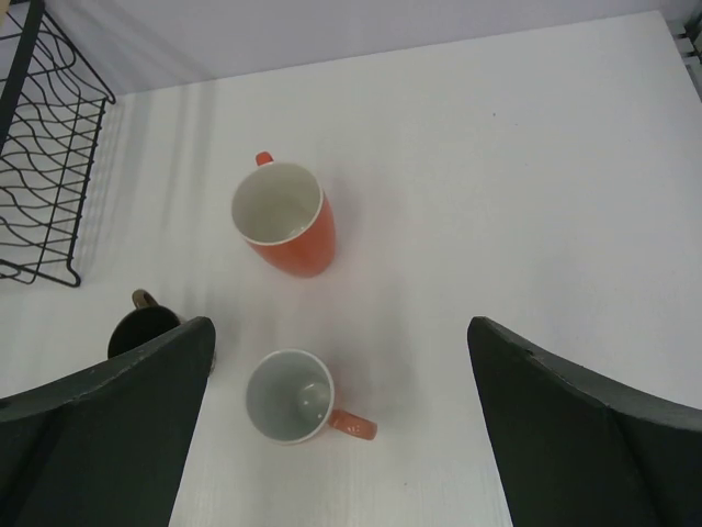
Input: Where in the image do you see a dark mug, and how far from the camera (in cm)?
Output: column 140, row 327, 37.3 centimeters
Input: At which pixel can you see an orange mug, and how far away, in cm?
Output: column 287, row 220, 42.5 centimeters
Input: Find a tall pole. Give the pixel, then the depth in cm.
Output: I don't see any tall pole in this image.
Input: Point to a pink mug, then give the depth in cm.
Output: column 291, row 395, 37.8 centimeters
